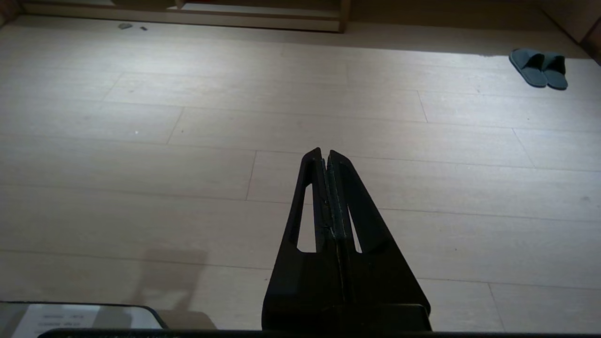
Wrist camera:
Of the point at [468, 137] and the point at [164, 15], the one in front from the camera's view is the point at [468, 137].
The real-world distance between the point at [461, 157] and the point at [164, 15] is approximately 149 cm.
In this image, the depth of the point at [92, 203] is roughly 84 cm.
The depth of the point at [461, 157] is 101 cm.
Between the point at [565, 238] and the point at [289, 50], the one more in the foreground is the point at [565, 238].
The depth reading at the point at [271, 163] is 96 cm.
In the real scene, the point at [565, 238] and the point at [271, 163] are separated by 85 cm, point to point.
